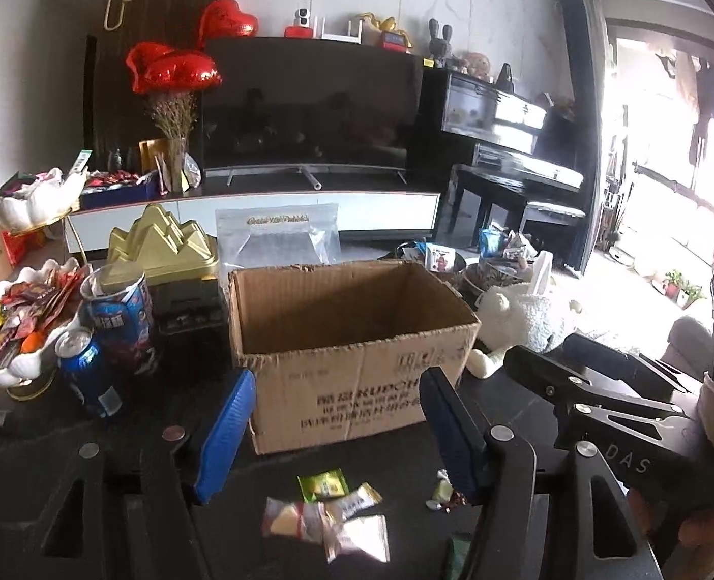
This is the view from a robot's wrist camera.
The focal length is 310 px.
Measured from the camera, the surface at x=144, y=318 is 33.0 centimeters away.
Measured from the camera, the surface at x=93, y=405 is 25.2 centimeters away.
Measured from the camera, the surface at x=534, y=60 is 164.9 centimeters away.
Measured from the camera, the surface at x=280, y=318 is 37.8 centimeters away.
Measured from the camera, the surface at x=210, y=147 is 132.7 centimeters away.
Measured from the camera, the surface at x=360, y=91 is 141.3 centimeters away.
